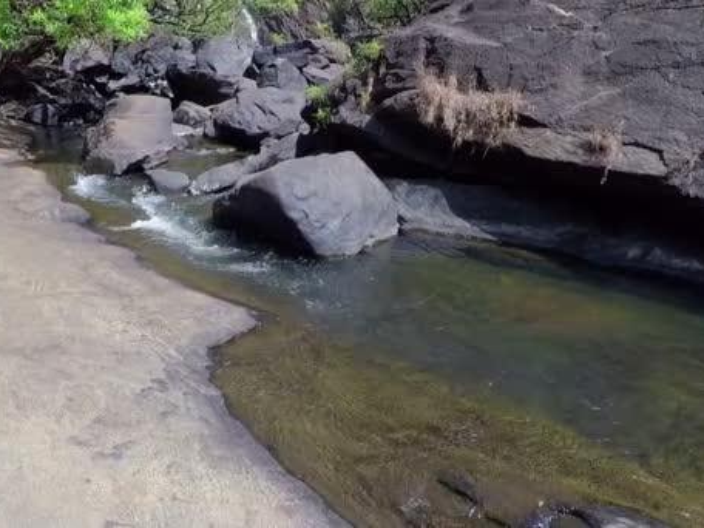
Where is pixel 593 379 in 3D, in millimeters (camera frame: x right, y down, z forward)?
(2211, 1053, 6580)

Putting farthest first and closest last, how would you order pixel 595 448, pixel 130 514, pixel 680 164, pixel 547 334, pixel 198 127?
pixel 198 127
pixel 680 164
pixel 547 334
pixel 595 448
pixel 130 514

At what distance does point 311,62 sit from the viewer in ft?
75.5

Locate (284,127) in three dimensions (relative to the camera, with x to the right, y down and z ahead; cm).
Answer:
(-145, -295, 1578)

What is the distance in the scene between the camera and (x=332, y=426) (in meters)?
5.48

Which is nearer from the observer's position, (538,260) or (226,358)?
(226,358)

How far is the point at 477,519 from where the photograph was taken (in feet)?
14.8

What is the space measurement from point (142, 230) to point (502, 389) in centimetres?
594

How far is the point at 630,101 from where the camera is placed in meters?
9.73

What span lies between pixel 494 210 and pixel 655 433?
5.35 m

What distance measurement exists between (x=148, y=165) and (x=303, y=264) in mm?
5606

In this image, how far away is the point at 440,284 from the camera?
8818 millimetres

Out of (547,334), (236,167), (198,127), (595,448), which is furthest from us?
(198,127)

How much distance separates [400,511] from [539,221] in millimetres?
6594

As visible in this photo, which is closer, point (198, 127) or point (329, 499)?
point (329, 499)

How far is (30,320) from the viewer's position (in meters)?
6.29

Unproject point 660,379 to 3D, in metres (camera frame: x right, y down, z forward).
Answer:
(2.84, 1.06, 6.62)

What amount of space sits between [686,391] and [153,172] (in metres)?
9.48

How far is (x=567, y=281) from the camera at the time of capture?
8.98m

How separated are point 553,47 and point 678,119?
234cm

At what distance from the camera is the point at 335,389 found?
607cm

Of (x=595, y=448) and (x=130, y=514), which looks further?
(x=595, y=448)

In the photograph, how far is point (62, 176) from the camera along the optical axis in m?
12.7
